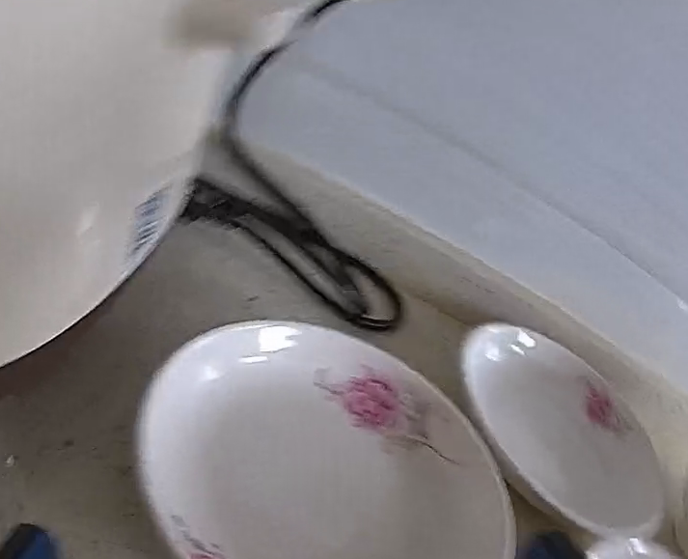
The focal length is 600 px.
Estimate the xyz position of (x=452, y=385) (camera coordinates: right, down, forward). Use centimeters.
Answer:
(6.1, 5.9, 33.1)

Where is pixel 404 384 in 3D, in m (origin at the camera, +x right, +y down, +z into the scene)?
(0.030, 0.050, 0.286)

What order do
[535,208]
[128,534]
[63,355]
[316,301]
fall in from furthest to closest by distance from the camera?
[535,208], [316,301], [63,355], [128,534]

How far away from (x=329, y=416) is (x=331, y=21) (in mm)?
243

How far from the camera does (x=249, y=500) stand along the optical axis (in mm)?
210

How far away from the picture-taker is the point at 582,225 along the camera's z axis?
38.1 cm

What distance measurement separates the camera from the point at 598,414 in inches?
14.46

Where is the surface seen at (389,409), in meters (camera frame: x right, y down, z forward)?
(0.022, 0.062, 0.284)

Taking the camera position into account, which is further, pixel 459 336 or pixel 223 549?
pixel 459 336

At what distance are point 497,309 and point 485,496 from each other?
17.3cm

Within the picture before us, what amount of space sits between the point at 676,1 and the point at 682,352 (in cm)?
25.1

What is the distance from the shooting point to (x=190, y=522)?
0.188 metres

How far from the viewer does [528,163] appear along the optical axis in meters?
0.372

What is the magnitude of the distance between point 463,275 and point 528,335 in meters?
0.060

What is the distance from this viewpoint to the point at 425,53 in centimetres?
35.4

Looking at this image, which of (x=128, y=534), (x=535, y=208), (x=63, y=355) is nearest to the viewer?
(x=128, y=534)

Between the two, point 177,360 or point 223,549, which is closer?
point 223,549

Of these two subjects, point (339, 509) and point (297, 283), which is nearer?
point (339, 509)

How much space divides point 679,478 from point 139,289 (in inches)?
15.03

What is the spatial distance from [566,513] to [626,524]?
0.057m

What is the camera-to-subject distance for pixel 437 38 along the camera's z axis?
349 mm

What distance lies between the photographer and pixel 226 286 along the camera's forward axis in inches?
12.13

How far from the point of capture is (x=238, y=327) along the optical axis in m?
0.258
